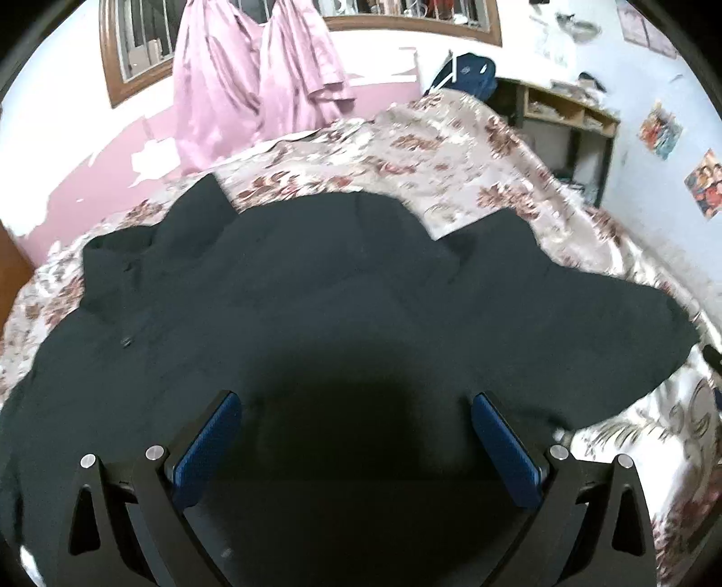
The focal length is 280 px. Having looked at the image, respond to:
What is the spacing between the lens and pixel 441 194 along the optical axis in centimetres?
46.6

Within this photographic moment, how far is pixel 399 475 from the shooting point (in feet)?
0.35

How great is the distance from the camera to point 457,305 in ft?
0.55

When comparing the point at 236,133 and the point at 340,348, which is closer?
the point at 340,348

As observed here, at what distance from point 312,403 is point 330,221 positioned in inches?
5.75

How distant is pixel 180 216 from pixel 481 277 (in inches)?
11.38

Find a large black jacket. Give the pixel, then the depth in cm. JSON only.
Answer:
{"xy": [316, 307], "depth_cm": 17.1}

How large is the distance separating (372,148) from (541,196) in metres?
0.47

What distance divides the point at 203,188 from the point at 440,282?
0.26 m

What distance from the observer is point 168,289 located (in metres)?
0.21

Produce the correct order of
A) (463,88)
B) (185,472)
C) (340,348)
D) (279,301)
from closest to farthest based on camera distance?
(185,472) → (340,348) → (279,301) → (463,88)

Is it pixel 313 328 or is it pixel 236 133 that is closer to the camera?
pixel 313 328

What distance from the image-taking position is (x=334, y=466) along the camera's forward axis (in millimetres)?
112

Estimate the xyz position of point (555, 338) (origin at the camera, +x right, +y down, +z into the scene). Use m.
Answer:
(0.127, 0.015, 0.144)

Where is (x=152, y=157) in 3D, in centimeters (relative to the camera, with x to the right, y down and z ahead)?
(-82.4, -63.7, 76.0)

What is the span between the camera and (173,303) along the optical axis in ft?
0.66

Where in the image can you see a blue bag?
(465, 76)

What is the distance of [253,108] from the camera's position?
0.76 m

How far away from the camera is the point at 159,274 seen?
22.8 cm
